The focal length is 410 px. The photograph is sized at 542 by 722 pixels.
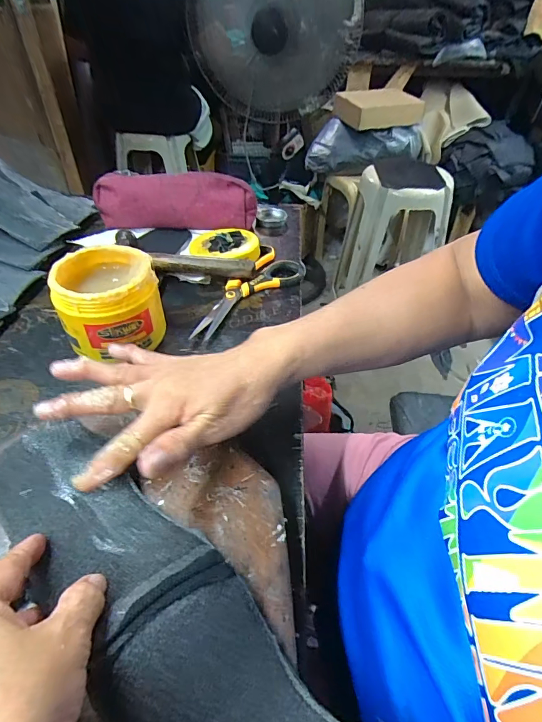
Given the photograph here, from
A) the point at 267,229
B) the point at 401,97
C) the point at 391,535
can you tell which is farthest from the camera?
the point at 401,97

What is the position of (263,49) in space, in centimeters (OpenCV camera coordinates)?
(-2.2, -87.4, 113.8)

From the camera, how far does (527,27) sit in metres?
1.443

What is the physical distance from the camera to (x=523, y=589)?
0.513ft

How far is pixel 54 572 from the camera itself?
0.796 ft

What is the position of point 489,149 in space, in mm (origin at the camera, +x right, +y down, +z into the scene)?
(787, -760, 1459)

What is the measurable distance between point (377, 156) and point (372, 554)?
1.464 metres

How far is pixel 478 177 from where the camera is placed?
1462mm

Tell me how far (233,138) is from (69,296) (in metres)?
1.953

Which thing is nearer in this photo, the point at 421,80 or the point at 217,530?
the point at 217,530

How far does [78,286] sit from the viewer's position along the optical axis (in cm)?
41.2

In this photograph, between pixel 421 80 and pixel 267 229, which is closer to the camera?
pixel 267 229

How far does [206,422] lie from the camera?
27.5 centimetres

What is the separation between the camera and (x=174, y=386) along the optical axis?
0.287m

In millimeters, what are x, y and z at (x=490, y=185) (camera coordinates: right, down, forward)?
(785, -626, 1447)

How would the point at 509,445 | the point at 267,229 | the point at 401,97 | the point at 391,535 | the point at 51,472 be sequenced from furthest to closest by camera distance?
the point at 401,97, the point at 267,229, the point at 51,472, the point at 391,535, the point at 509,445

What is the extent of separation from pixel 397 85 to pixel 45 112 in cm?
120.0

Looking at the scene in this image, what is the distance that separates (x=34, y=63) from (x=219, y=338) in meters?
1.294

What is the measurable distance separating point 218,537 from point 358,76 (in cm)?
169.0

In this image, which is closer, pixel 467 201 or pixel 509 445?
pixel 509 445

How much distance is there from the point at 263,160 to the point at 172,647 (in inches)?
81.54

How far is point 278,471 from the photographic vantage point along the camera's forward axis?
32.1 centimetres

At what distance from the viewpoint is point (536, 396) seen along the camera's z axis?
0.186 metres
